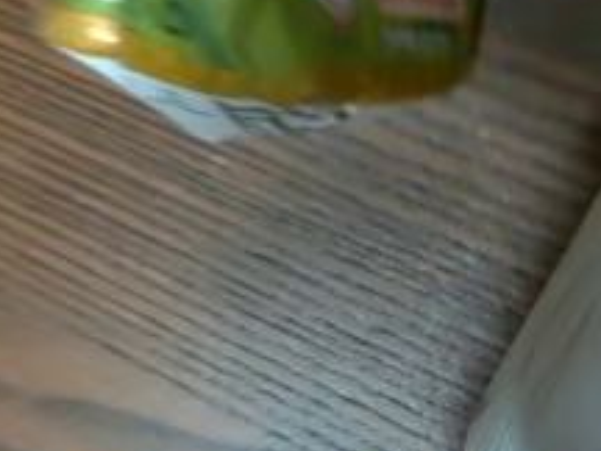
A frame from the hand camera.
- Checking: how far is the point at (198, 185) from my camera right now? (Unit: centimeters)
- 16.0 cm
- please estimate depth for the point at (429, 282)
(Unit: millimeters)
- 154 mm
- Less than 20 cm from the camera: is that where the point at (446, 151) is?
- yes
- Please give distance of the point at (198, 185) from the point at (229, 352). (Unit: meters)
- 0.032 m
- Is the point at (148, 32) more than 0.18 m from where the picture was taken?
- no
